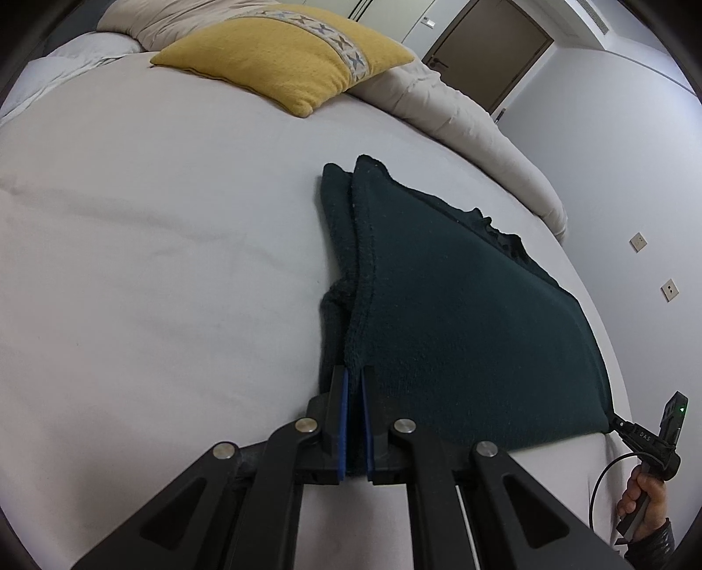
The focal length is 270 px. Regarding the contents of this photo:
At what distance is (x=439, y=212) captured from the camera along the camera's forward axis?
262 mm

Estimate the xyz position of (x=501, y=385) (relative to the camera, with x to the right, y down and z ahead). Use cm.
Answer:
(10.0, 5.6, 15.3)

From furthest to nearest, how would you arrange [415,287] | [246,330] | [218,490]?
[415,287] → [246,330] → [218,490]

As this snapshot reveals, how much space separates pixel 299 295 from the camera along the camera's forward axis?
135 mm

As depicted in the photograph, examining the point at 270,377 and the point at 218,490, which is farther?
the point at 270,377

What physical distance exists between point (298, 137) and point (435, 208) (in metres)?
0.167

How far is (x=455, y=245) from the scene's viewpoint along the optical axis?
0.214 meters

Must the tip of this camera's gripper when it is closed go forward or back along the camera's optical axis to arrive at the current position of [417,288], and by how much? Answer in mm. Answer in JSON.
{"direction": "forward", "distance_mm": 29}

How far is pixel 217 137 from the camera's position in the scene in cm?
18.8

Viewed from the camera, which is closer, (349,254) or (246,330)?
(246,330)

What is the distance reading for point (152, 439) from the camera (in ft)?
0.223

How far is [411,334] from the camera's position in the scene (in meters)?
0.140

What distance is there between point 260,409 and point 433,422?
0.082m

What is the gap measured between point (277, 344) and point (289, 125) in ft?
0.905

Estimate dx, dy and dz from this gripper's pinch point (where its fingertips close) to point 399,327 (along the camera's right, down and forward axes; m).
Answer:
(0.025, -0.022, 0.008)

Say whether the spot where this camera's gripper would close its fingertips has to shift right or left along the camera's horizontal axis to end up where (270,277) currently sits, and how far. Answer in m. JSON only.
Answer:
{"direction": "left", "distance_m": 0.042}

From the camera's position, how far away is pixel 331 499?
85mm

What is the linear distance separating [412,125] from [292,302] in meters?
0.673

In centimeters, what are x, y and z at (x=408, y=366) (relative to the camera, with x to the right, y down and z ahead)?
(2.8, 3.2, 13.0)

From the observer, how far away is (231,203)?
0.149 m

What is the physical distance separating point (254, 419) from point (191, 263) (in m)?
0.080

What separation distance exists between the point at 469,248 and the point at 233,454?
0.763 feet

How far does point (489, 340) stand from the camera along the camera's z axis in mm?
168

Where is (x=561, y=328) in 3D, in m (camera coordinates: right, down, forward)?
(0.252, 0.032, 0.248)

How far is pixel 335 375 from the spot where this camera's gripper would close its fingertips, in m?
0.025

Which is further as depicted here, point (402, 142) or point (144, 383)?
point (402, 142)

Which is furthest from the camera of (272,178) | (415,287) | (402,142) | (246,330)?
(402,142)
